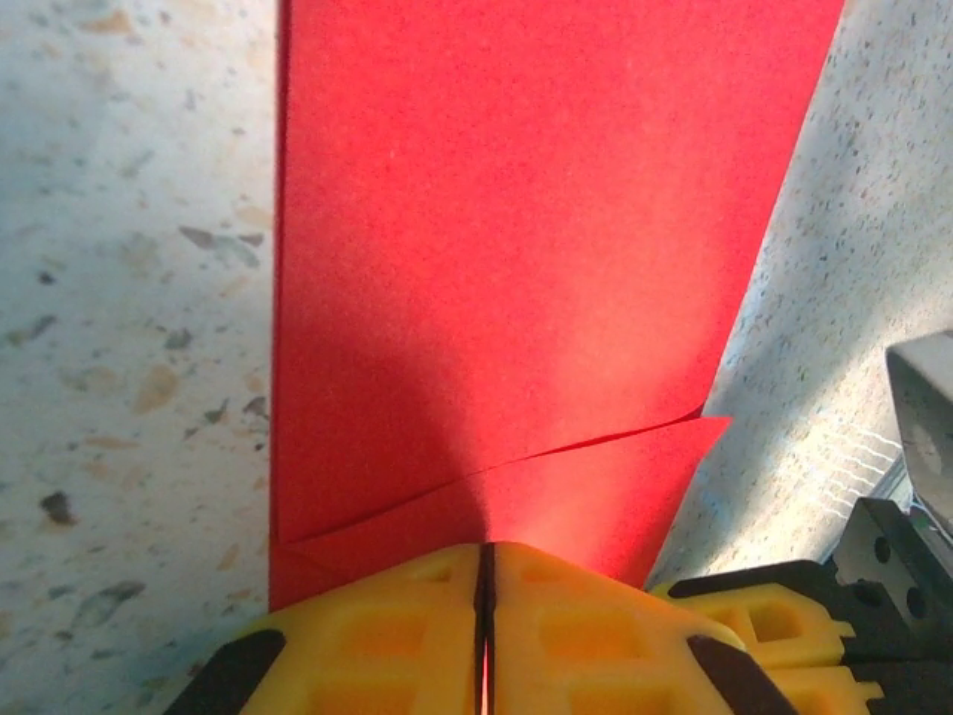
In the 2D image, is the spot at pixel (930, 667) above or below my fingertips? In the 2D image, the spot at pixel (930, 667) is below the fingertips.
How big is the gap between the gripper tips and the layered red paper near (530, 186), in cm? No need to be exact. Looks like 6 cm.
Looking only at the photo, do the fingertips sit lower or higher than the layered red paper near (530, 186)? In the photo, the fingertips appear lower than the layered red paper near (530, 186).
